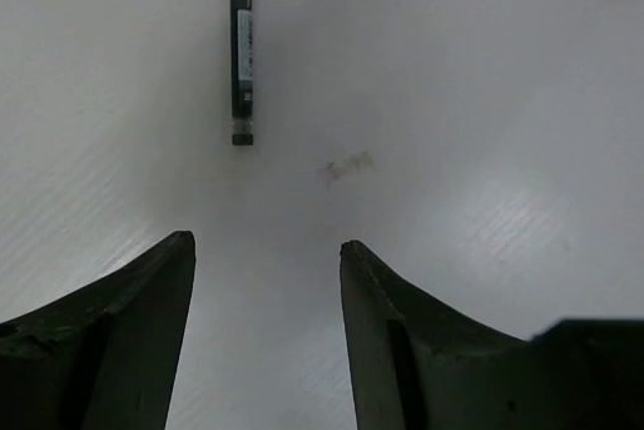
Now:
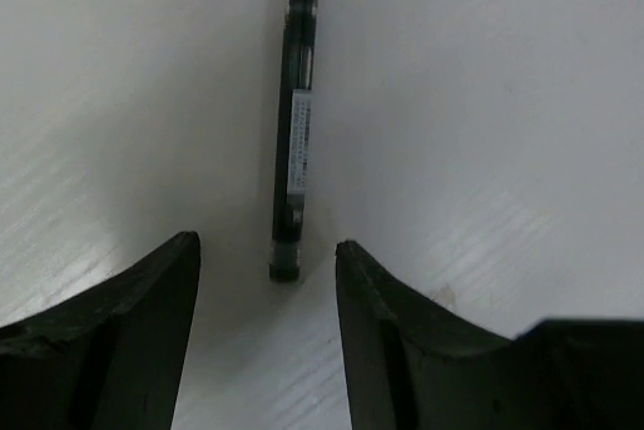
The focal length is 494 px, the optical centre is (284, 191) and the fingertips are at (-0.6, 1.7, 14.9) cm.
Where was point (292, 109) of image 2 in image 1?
[238, 23]
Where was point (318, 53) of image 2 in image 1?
out of view
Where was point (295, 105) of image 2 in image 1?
[240, 20]
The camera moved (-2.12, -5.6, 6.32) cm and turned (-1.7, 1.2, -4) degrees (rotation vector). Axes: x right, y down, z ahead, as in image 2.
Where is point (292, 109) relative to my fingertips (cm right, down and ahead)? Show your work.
Same point in image 1: (238, 23)
Lens distortion: small
With the camera's turn undone = (238, 23) rotated by (1.7, -1.2, 4) degrees = (240, 3)
Parallax in y = 3 - 109 = -106 px
Pixels from centre = 3 - 191 = -188 px
Depth = (focal length × move down - pixels from centre × move ahead) / parallax = (494 × (-5.6) - (-188) × 6.32) / (-106) = (-2766.4 - (-1188.16)) / (-106) = -1578.24 / (-106) = 14.9 cm
Right of the camera = (x - centre x) × depth / focal length = (292 - 284) × 14.9 / 494 = 0.2 cm
Down from the camera = (y - centre y) × depth / focal length = (109 - 191) × 14.9 / 494 = -2.5 cm
Offset = (right, down, depth) - fingertips = (0.2, -2.5, 14.9) - (-0.6, 1.7, 14.9) = (0.8, -4.2, 0.0) cm
Would closing now pinch that exact spot? no
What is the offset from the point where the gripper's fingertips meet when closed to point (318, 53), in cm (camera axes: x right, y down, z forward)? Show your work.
Same point in image 1: out of view, so can't triangulate
Depth by eye ≈ 15.3 cm
Right of the camera = (x - centre x) × depth / focal length = (318 - 284) × 15.3 / 494 = 1.1 cm
Down from the camera = (y - centre y) × depth / focal length = (53 - 191) × 15.3 / 494 = -4.3 cm
Offset = (right, down, depth) - fingertips = (1.1, -4.3, 15.3) - (-0.6, 1.7, 14.9) = (1.7, -6.0, 0.4) cm
Would closing now pinch that exact spot? no
